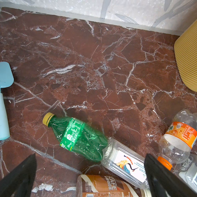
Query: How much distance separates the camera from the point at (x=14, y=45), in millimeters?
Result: Its depth is about 312 millimeters.
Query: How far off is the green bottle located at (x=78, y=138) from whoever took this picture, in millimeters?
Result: Depth: 248 millimeters.
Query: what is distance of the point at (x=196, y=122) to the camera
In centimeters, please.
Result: That's 28.5 centimeters.
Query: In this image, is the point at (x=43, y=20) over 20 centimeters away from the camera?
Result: yes
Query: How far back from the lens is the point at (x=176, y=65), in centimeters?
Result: About 39.9 centimeters from the camera.
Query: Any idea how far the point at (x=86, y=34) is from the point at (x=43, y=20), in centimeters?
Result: Around 14.6 centimeters.
